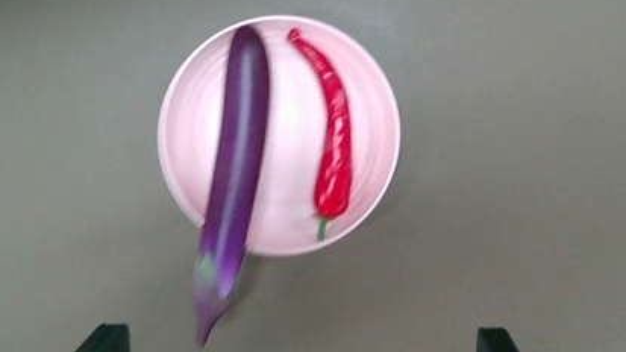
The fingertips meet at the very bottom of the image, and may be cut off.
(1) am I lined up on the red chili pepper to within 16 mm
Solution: no
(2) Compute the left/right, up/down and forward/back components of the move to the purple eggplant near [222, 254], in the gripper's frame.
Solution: left 84 mm; down 69 mm; forward 287 mm
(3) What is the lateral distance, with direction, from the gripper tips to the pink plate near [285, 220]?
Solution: left 39 mm
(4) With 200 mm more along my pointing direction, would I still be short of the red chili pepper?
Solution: yes
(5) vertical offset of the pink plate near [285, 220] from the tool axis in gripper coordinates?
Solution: down 56 mm
